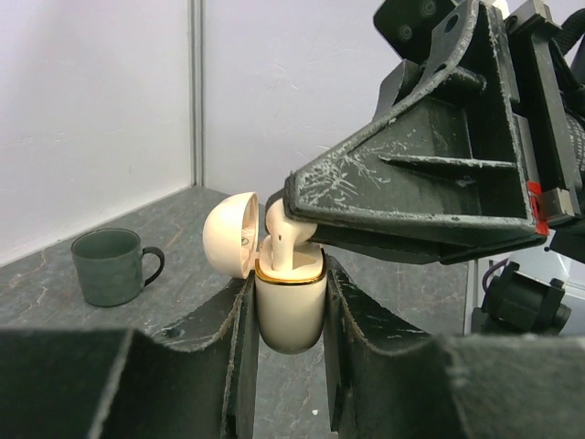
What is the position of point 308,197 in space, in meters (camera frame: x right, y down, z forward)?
(0.003, -0.007, 0.102)

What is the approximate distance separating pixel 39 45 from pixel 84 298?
417 millimetres

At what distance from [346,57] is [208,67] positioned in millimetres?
357

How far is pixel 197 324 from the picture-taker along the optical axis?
82mm

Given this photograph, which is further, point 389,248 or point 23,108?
point 23,108

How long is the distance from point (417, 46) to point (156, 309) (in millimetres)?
486

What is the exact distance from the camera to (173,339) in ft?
0.228

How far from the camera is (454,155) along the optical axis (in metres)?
0.132

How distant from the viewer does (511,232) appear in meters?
0.115

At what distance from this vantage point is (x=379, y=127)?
120 mm

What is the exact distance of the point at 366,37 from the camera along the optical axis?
2.324ft

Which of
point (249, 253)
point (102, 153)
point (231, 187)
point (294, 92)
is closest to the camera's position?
point (249, 253)

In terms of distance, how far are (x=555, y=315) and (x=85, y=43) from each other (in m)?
0.836

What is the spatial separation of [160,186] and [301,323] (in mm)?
879

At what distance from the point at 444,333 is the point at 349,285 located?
0.506m

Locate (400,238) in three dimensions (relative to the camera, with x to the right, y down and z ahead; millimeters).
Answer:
(39, 7, 136)

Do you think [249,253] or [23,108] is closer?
[249,253]

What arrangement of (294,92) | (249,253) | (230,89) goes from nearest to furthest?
(249,253), (294,92), (230,89)

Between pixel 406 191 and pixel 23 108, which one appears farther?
pixel 23 108

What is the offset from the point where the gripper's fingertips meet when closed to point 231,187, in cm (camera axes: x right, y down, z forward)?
(-17.9, -10.9, 83.4)

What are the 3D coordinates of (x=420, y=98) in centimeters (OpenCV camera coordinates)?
(4.4, -4.4, 12.8)

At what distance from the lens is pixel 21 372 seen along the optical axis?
32 millimetres

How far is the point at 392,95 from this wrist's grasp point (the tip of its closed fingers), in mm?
95

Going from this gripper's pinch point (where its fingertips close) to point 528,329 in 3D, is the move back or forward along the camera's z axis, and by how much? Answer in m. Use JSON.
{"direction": "forward", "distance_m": 0.276}

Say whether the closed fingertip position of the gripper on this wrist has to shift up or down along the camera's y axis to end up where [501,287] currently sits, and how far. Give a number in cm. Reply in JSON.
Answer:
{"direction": "down", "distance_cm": 6.4}

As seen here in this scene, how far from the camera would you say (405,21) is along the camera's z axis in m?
0.195

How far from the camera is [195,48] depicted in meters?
0.862
